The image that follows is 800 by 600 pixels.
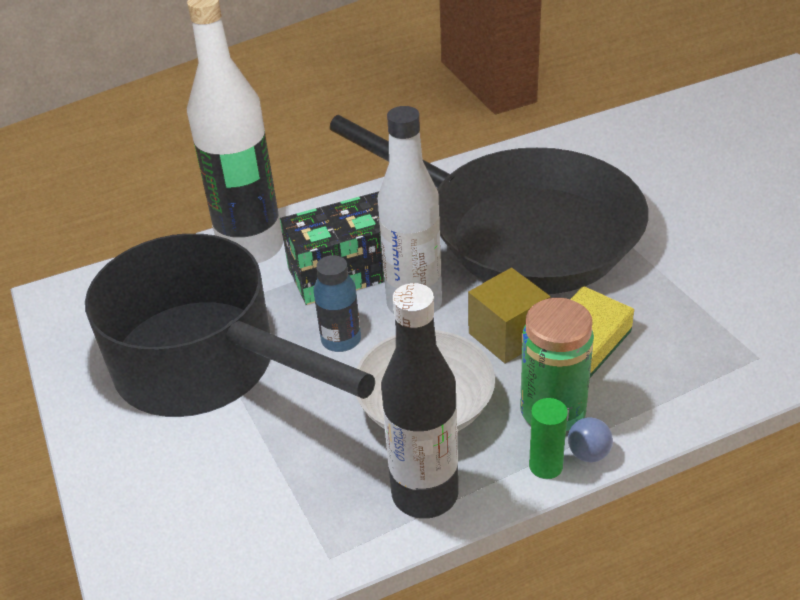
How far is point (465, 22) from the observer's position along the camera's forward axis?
2995 millimetres

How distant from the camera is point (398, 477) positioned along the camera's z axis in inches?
33.39

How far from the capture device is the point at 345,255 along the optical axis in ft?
3.490

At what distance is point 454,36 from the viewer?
3102 mm

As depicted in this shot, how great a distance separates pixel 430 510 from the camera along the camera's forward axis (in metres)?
0.865

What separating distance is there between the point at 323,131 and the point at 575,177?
1882 millimetres

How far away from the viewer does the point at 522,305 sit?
98.4 cm

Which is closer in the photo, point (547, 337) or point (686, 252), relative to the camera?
point (547, 337)

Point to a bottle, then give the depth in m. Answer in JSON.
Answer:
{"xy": [409, 211], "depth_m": 0.969}

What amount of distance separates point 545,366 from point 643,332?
0.198 metres

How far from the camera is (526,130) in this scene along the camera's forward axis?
294.1 cm

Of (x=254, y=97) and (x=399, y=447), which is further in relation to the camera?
(x=254, y=97)

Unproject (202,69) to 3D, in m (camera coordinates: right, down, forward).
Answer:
(-0.198, -0.230, 1.007)

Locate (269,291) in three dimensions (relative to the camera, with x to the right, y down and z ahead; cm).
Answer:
(-14.4, -0.9, 110.8)

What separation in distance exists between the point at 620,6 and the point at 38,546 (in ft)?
8.536

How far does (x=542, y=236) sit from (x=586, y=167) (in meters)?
0.112

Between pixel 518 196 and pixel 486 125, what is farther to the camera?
pixel 486 125

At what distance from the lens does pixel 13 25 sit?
9.735ft
